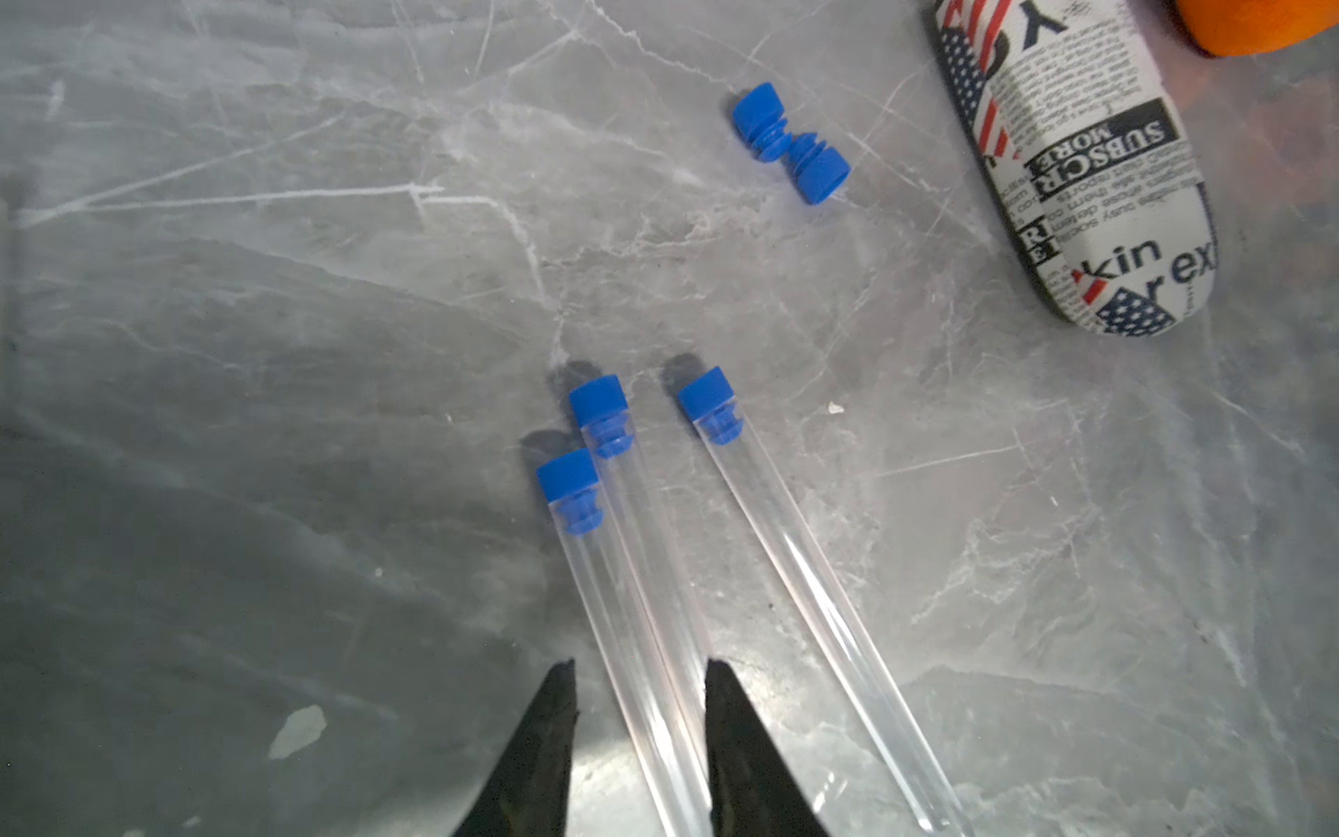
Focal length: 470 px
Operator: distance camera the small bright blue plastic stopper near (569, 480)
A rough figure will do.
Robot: Around 13 cm.
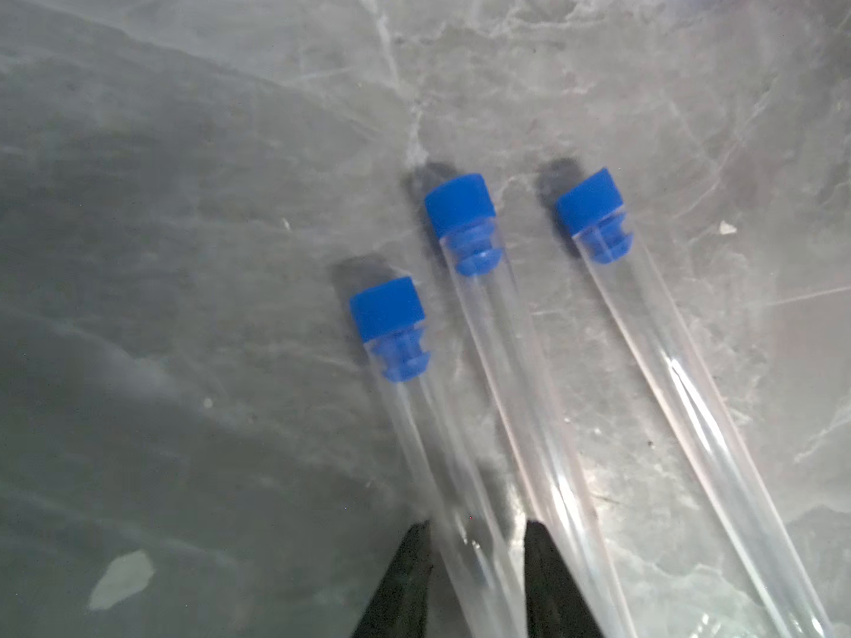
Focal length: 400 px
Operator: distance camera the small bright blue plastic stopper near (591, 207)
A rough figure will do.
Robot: Around 10 cm.
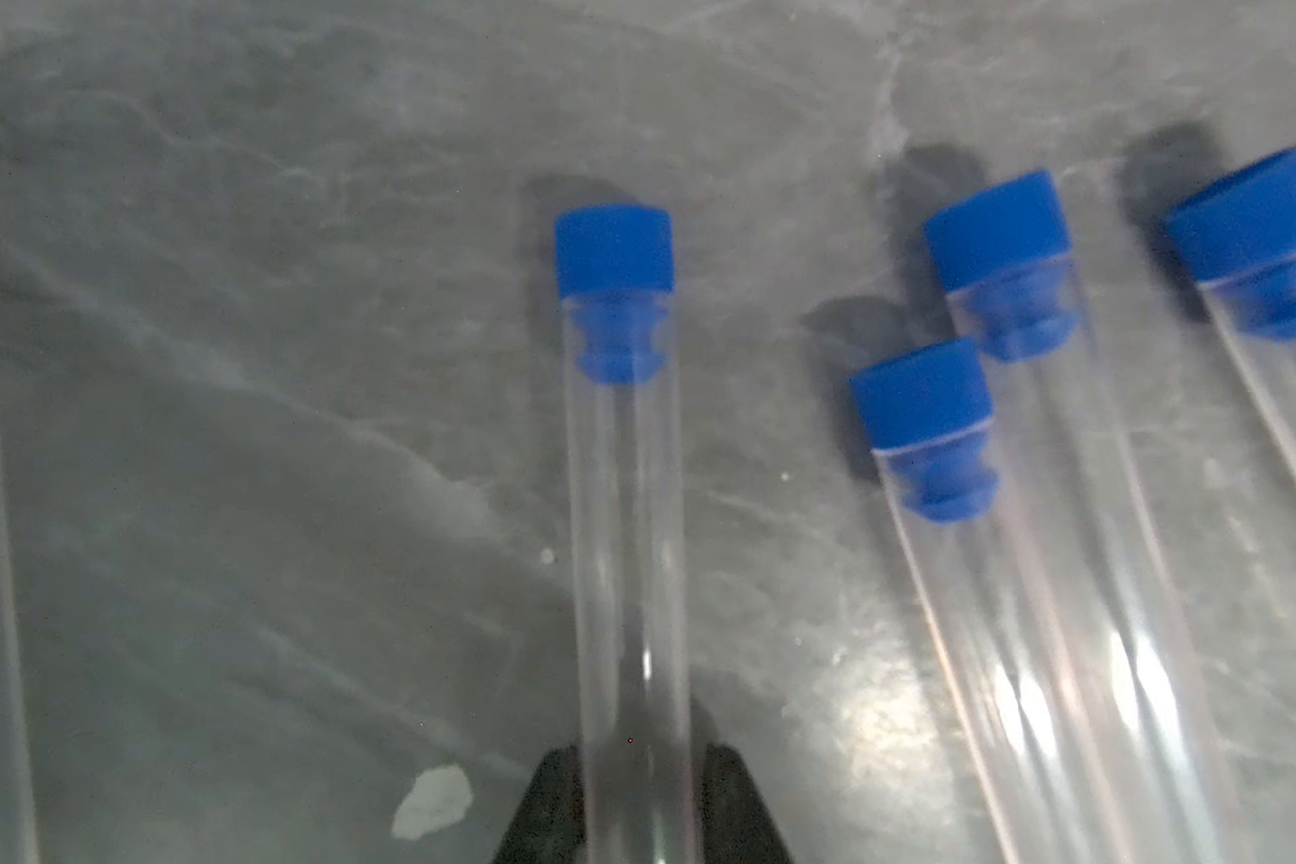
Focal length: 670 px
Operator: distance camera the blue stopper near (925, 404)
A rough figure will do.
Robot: Around 8 cm.
